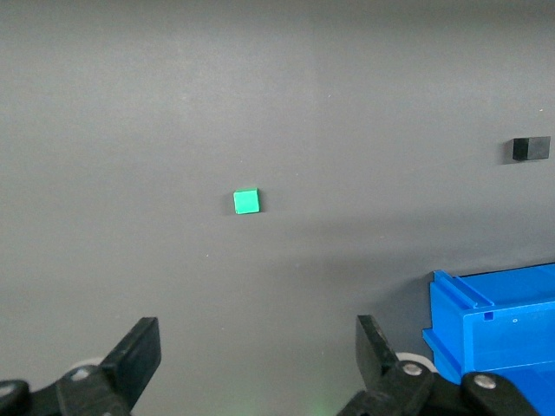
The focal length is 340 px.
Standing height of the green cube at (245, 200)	2.0 cm
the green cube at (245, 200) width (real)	4.2 cm
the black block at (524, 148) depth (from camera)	55.2 cm
